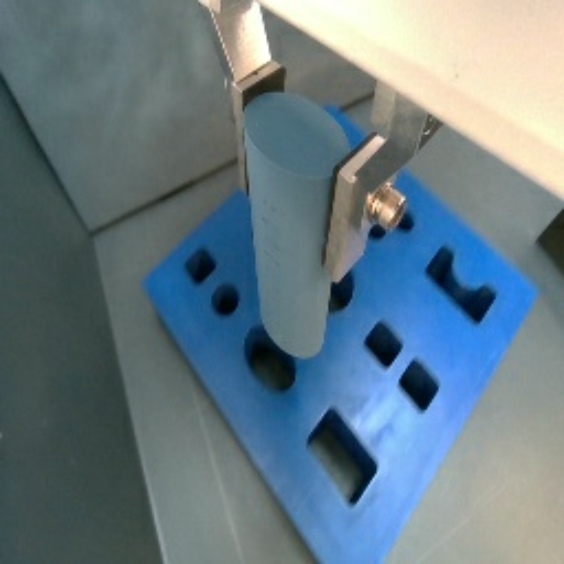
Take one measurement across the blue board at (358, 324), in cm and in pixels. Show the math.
True size: about 22.8 cm
Endpoints: (240, 443), (460, 223)
Apparent size = sqrt((460 - 240)^2 + (443 - 223)^2) = 311 px
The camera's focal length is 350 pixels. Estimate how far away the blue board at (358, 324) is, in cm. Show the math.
Depth = focal length * true size / apparent size = 350 * 22.8 / 311 = 25.7 cm
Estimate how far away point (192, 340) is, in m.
0.262
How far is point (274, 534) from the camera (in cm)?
25.7
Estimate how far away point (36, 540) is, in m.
0.176
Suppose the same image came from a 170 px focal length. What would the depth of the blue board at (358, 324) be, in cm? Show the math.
Depth = focal length * true size / apparent size = 170 * 22.8 / 311 = 12.5 cm
